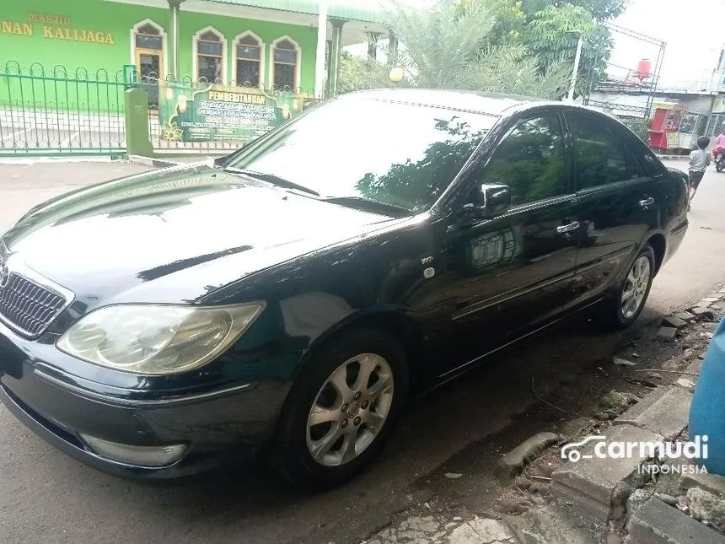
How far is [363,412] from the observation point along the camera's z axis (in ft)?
8.68

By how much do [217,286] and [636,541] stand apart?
170 cm

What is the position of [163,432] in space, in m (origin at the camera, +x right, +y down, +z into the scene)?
(-0.66, 0.54, 2.04)

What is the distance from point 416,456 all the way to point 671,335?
279cm

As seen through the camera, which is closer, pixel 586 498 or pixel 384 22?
pixel 586 498

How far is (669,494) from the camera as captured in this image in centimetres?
229

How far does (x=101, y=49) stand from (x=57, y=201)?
17.0 m

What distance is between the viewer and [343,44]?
23.5 meters

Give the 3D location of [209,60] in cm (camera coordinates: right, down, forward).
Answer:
(-481, -665, 1916)

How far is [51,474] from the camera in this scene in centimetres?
260

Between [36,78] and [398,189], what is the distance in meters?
9.63

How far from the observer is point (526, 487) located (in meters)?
2.76

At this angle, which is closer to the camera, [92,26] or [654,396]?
[654,396]

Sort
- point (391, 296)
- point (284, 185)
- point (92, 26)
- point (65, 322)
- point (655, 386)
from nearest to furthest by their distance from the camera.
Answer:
point (65, 322) → point (391, 296) → point (284, 185) → point (655, 386) → point (92, 26)

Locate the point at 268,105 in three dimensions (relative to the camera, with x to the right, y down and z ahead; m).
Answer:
(-2.05, -3.62, 13.29)

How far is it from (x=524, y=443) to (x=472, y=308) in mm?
746

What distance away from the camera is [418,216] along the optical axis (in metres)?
2.79

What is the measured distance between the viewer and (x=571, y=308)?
391cm

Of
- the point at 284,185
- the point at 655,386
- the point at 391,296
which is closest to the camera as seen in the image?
the point at 391,296

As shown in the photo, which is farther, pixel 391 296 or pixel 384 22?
pixel 384 22

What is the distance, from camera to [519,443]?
3170mm

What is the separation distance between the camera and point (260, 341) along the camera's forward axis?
2131mm

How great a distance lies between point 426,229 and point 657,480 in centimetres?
139
